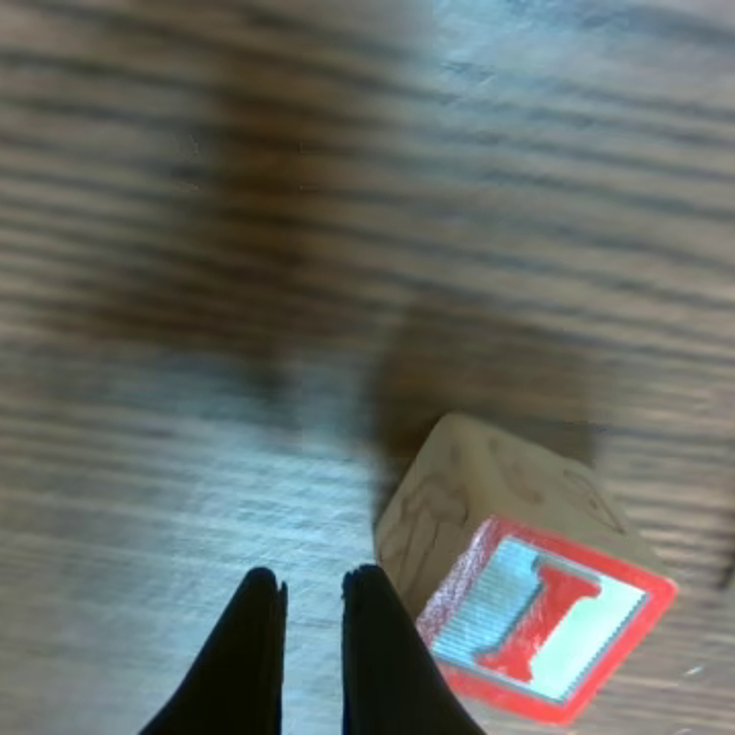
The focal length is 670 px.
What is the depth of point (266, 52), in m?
0.092
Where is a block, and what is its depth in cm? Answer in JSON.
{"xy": [521, 564], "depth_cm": 8.7}
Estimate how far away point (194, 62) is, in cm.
9.3
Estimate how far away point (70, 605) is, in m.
0.129
